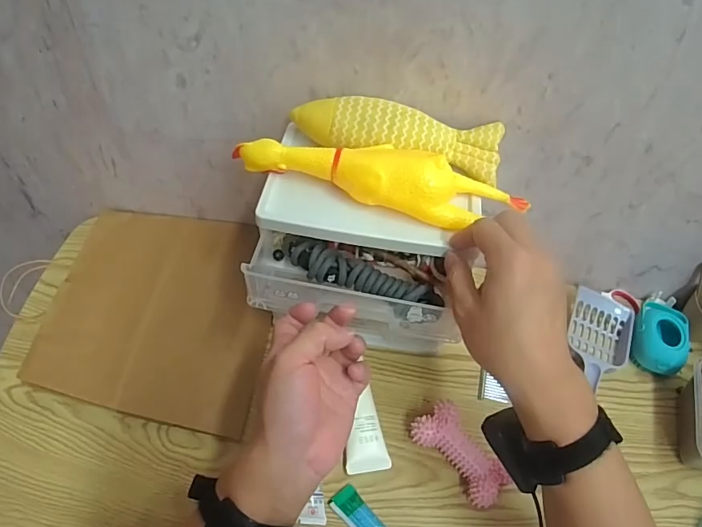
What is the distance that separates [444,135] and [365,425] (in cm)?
29.2

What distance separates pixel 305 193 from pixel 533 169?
0.245 meters

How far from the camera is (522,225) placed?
14.13 inches

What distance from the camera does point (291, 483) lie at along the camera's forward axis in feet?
1.042

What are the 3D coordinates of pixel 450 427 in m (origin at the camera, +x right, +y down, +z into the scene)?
(0.100, 0.160, 0.463)

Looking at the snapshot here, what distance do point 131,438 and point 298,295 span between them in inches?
10.03

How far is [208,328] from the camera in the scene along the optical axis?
533 mm

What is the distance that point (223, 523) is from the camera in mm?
307

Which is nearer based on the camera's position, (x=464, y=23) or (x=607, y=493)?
(x=607, y=493)

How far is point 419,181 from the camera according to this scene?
1.293ft

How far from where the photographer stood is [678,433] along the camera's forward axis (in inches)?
18.60

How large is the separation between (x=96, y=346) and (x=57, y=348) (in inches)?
2.02

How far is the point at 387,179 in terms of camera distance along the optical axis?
1.300ft

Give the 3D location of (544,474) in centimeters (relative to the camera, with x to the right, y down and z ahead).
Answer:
(14.2, 14.8, 31.4)

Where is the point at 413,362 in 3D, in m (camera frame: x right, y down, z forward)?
(0.070, 0.110, 0.541)

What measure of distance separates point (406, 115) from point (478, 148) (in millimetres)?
75

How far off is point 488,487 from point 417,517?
3.01 inches

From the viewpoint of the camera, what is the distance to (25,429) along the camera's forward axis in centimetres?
46.1

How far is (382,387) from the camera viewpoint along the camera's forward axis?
513 mm
